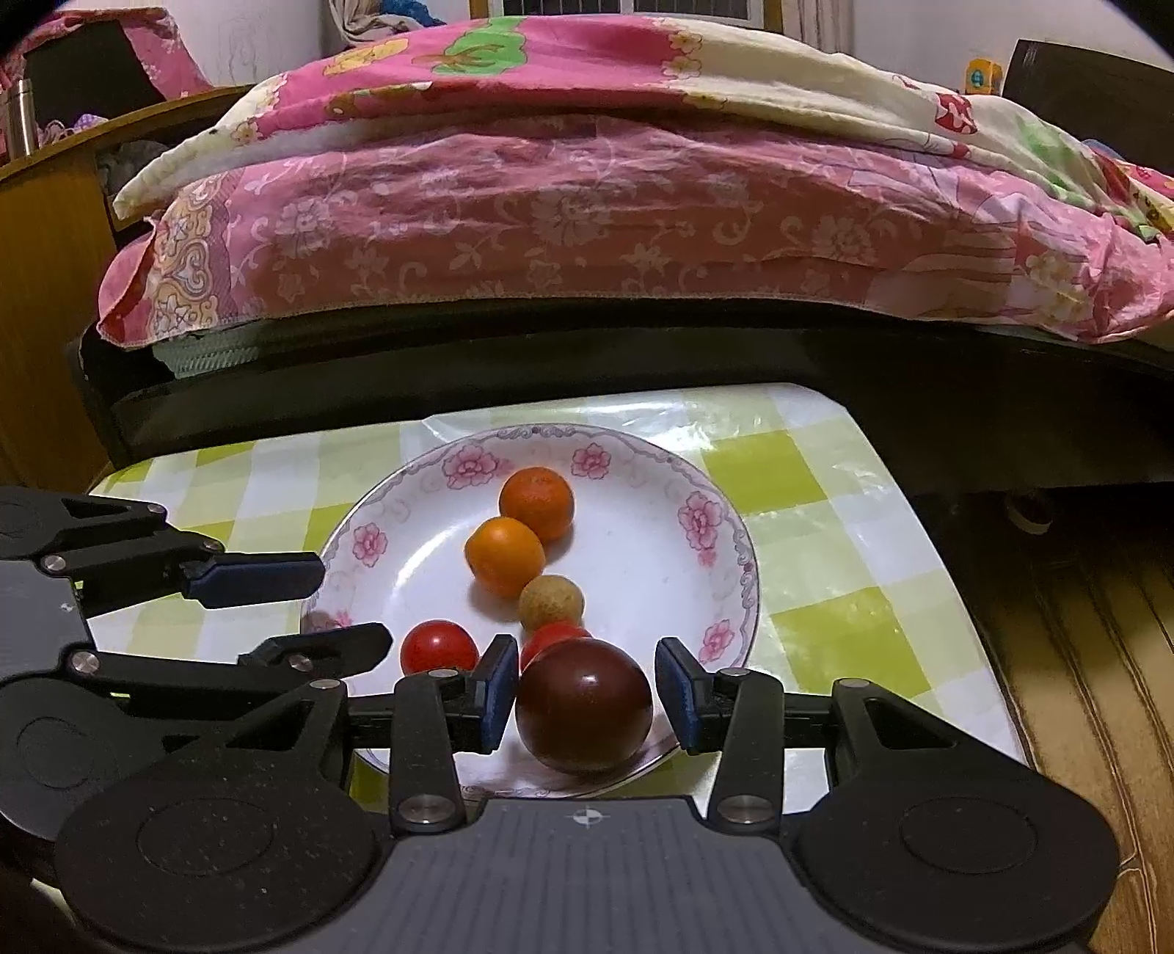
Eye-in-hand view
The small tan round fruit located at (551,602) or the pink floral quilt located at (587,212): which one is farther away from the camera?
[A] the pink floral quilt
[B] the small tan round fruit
A
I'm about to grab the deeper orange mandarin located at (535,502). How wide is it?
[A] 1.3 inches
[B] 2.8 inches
A
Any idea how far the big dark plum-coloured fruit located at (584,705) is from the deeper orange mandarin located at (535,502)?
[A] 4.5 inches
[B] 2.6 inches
A
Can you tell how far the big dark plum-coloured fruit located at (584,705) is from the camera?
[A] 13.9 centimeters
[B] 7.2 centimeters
A
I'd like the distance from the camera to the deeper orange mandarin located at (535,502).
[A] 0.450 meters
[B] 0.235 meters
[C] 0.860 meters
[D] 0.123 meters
B
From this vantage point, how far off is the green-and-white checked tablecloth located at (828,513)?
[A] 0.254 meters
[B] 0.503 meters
A
